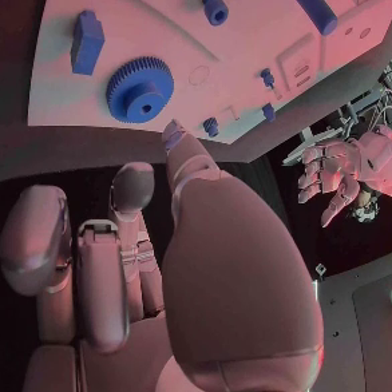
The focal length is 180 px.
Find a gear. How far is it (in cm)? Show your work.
Position in the image: (138, 90)
Opposite edges: (139, 58), (139, 122)
Span in the image = 122 − 58 = 64 px
Actual span ≈ 4.4 cm
Depth = focal length × actual span / span in the image = 180 × 4.4 / 64 = 12.4 cm
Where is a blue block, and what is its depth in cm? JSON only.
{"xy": [87, 40], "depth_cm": 6.7}
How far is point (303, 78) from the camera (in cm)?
20.6
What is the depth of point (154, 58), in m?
0.121
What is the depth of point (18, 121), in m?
0.112
